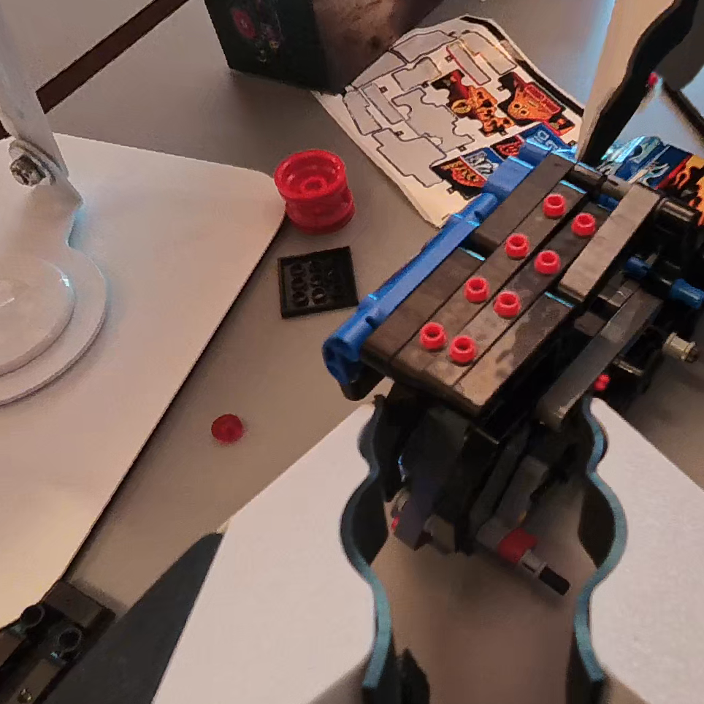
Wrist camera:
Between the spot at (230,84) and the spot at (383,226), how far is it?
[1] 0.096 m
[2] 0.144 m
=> [2] 0.144 m
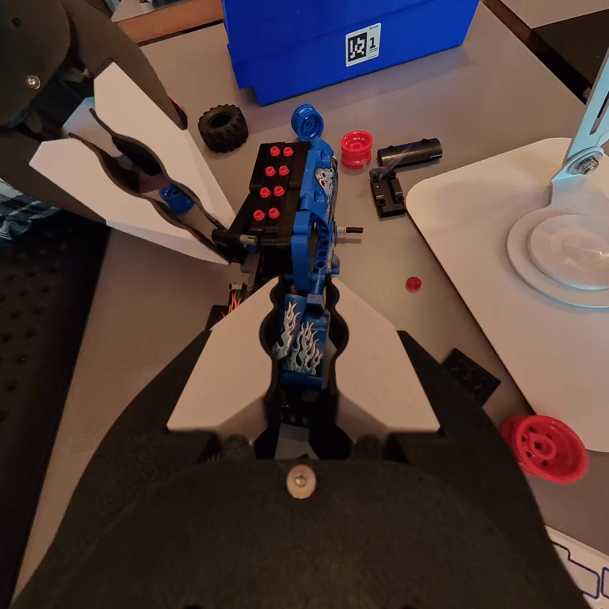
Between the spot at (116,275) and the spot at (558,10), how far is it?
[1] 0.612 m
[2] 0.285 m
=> [1] 0.612 m
